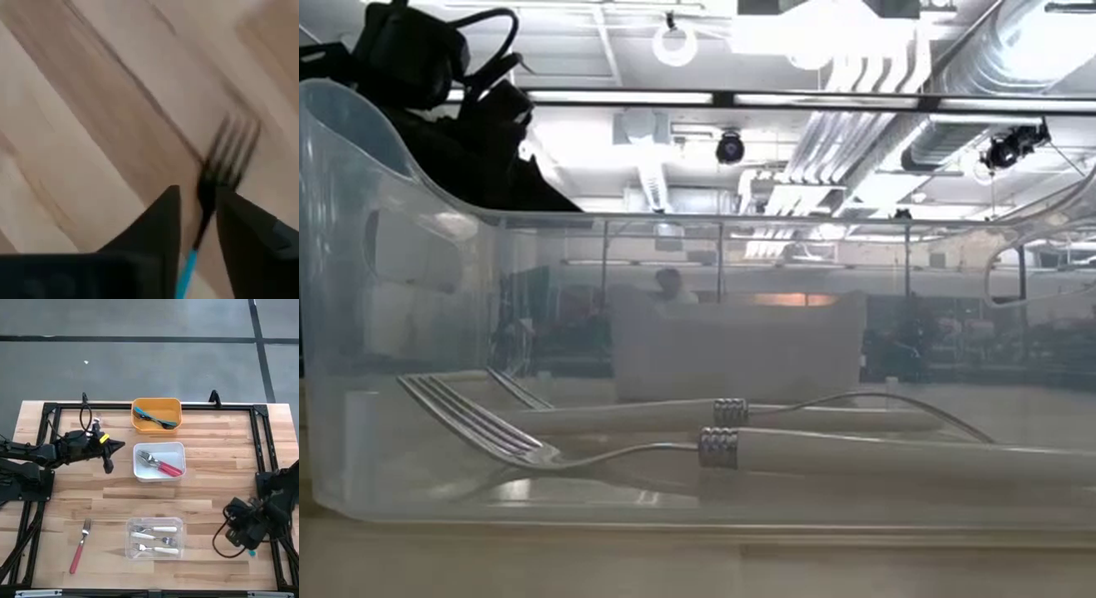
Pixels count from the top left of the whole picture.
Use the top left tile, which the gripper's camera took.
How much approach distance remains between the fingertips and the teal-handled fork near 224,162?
4.5 cm

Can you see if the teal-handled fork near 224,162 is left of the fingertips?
no

